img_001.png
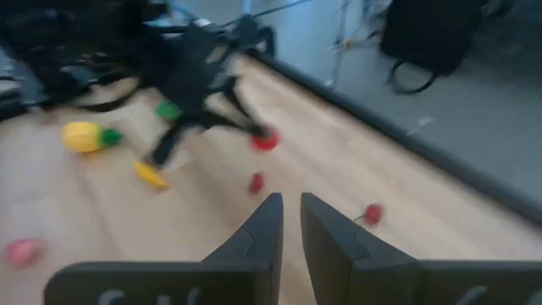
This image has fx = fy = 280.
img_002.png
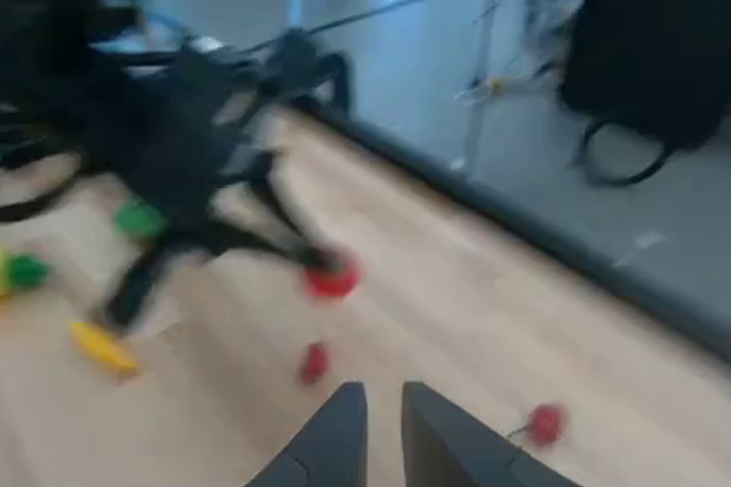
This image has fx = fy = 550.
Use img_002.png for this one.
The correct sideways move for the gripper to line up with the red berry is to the right.
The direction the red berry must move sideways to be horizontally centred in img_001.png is left.
